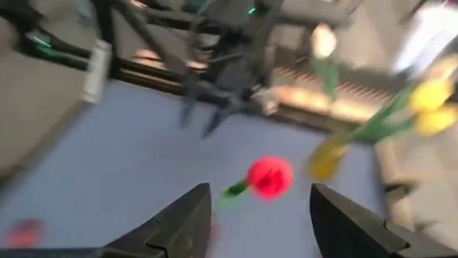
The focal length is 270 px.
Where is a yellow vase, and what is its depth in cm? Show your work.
Position in the image: (326, 157)
Opposite edges: (315, 151), (340, 161)
Span in the image = √((340 - 315)² + (161 - 151)²) = 27 px
Actual span ≈ 5.5 cm
Depth = focal length × actual span / span in the image = 270 × 5.5 / 27 = 55.0 cm
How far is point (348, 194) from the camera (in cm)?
61.6
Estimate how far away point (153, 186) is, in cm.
52.9
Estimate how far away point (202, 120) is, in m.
0.69
